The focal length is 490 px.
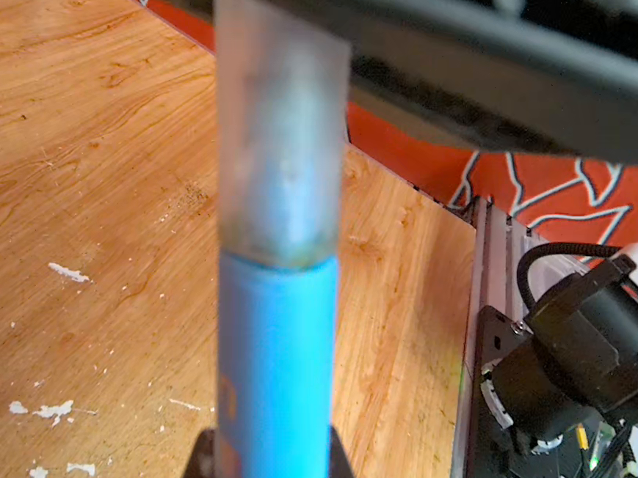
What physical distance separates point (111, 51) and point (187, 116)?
12.2 centimetres

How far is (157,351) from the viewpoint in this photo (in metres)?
0.327

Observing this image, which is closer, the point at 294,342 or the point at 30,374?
the point at 294,342

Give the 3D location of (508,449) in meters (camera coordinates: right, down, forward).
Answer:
(0.138, 0.145, 0.416)

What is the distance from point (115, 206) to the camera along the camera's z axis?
385mm

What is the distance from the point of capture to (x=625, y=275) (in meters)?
0.352

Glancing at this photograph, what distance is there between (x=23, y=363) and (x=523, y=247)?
57.8cm

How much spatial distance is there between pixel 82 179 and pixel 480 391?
366mm

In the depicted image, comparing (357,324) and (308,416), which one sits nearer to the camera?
(308,416)

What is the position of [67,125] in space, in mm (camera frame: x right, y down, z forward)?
(-228, -96, 414)

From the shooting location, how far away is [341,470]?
0.303 feet

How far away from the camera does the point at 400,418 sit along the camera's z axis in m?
0.395

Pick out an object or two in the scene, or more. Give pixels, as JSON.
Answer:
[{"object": "clear cap", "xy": [279, 132]}, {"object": "blue pen", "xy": [275, 397]}]

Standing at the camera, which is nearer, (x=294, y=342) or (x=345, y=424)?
(x=294, y=342)

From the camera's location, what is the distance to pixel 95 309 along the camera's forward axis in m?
0.323

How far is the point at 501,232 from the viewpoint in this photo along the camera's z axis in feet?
2.184

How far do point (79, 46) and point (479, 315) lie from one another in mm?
493

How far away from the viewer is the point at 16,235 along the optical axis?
0.325 m
